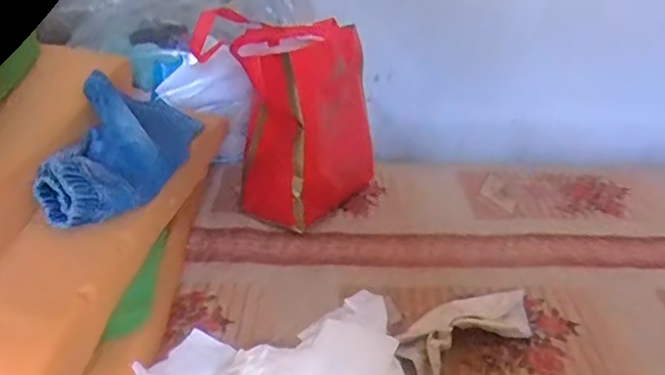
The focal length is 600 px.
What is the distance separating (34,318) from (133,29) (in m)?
0.723

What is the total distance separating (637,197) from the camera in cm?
121.5

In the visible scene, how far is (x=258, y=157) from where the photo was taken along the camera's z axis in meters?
1.097

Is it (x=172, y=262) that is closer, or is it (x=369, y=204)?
(x=172, y=262)

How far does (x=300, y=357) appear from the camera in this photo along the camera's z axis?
0.735 metres

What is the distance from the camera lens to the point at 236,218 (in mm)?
1042

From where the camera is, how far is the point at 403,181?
3.861 ft

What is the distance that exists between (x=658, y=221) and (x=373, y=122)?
3.302ft

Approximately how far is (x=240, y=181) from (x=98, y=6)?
437mm

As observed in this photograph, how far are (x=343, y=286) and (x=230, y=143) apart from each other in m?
0.452

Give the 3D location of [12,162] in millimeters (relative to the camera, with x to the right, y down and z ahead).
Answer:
(-367, -29, 689)

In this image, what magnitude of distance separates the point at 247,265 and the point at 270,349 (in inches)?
9.06

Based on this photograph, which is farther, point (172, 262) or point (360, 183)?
point (360, 183)

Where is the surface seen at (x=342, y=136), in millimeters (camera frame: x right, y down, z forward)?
(19, -94, 1106)

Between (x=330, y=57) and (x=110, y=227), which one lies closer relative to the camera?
(x=110, y=227)

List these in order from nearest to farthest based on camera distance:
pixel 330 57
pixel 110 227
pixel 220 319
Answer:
1. pixel 110 227
2. pixel 220 319
3. pixel 330 57

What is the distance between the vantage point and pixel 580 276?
947 millimetres

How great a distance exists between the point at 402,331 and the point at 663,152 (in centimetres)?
113.0

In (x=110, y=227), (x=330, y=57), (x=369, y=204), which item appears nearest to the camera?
(x=110, y=227)

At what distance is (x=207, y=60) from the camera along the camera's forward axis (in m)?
1.097

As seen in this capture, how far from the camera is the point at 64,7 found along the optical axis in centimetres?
115.3

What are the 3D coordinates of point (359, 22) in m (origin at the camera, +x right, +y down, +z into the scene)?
(0.088, -0.539, 1.964)

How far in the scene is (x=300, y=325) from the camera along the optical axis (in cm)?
85.3
